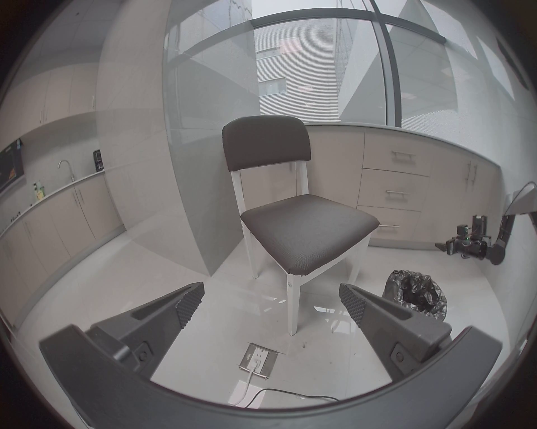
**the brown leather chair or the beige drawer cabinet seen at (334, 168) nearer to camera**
the brown leather chair

